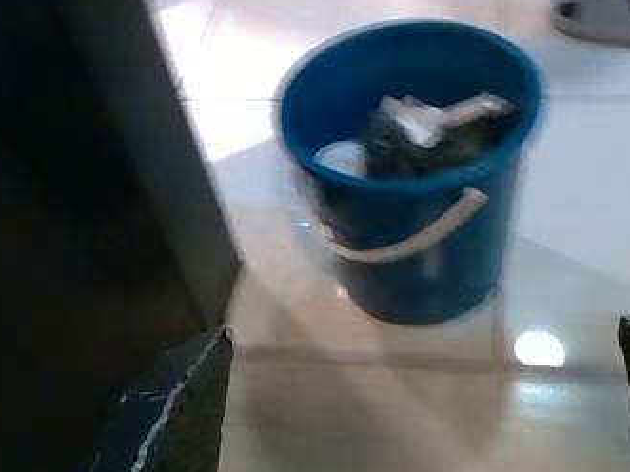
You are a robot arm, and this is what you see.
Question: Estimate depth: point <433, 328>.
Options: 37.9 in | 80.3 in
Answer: 37.9 in

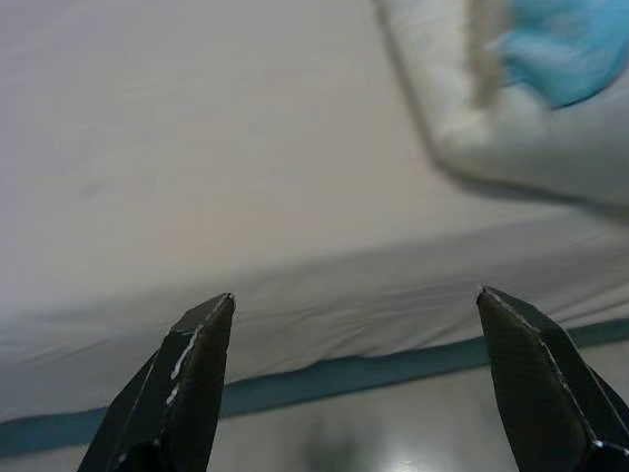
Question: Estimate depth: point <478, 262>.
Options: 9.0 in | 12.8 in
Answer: 12.8 in

